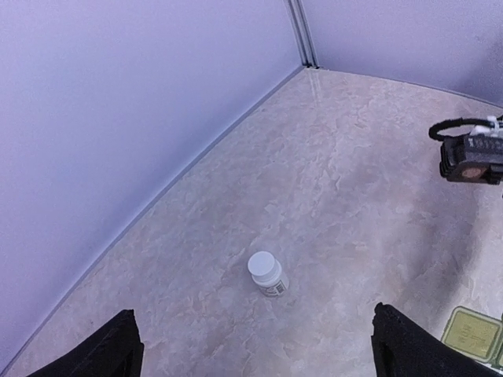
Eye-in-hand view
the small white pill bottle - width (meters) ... 0.033
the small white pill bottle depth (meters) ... 0.269
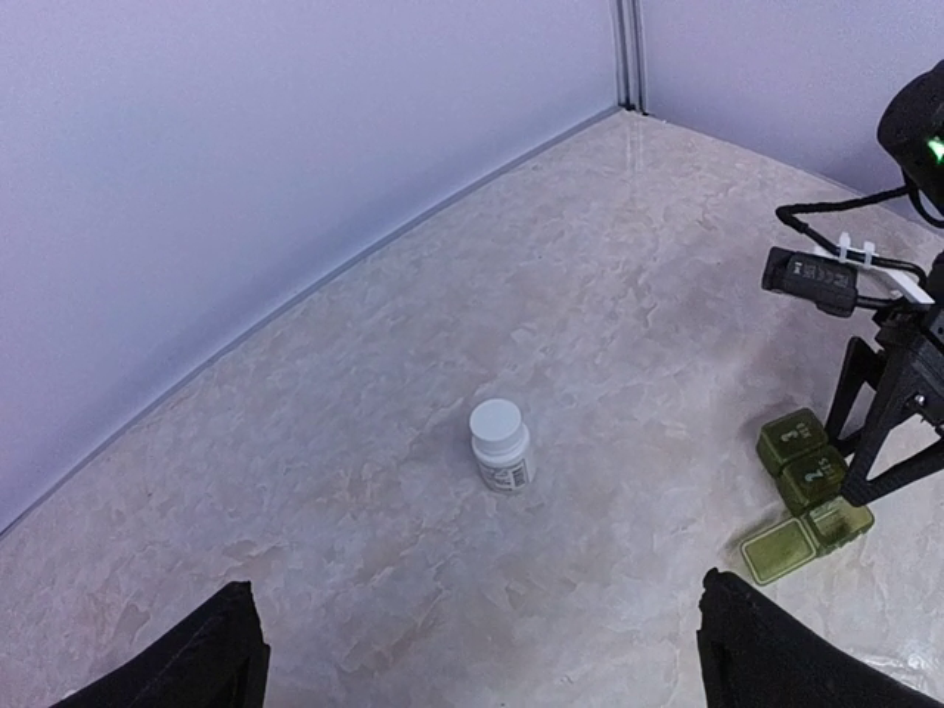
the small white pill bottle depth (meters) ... 0.278
